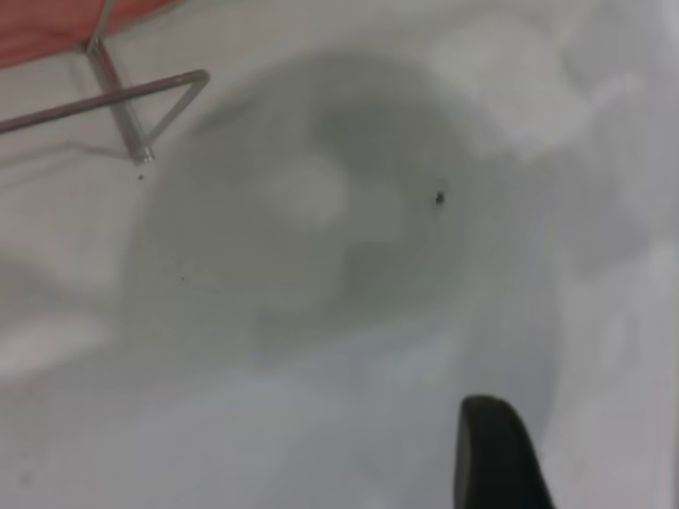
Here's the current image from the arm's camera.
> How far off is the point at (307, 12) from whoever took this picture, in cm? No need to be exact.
about 32 cm
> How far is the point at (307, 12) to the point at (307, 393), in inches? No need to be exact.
about 6 in
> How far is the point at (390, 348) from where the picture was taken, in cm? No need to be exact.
about 32 cm
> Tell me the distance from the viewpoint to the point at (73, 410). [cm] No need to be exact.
about 26 cm
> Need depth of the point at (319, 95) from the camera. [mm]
about 315 mm
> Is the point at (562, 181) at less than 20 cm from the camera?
no
